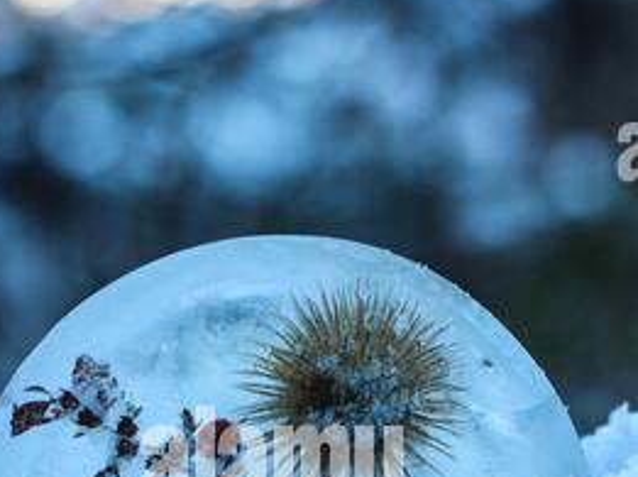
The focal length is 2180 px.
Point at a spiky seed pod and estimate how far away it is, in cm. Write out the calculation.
Position in the image: (358, 373)
Edge pixels: (257, 353), (458, 390)
Apparent size = sqrt((458 - 257)^2 + (390 - 353)^2) = 204 px
True size: about 3.1 cm
Distance from the camera = focal length * true size / apparent size = 2180 * 3.1 / 204 = 33.1 cm
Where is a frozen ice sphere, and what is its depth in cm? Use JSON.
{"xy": [199, 360], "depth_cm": 33.3}
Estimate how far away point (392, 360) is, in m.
0.33
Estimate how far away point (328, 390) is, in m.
0.33
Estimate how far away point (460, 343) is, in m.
0.34
